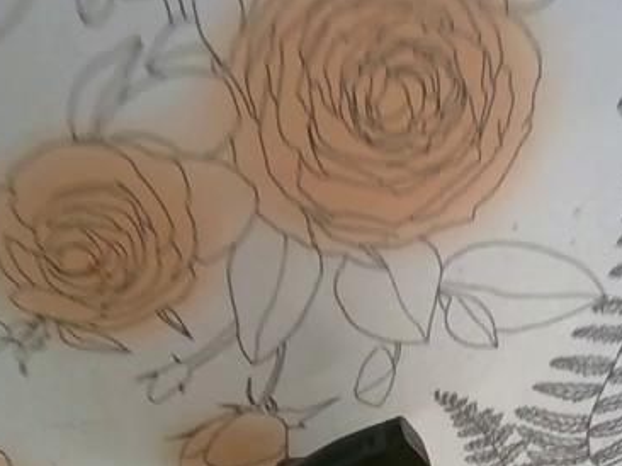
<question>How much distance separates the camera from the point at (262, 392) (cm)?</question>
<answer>9.7 cm</answer>
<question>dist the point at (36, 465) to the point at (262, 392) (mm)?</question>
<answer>36 mm</answer>
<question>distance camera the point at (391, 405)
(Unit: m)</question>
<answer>0.101 m</answer>
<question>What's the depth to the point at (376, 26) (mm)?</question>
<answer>83 mm</answer>
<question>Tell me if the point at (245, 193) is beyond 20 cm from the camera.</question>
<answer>nope</answer>
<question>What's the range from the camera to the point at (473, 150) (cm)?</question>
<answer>9.0 cm</answer>
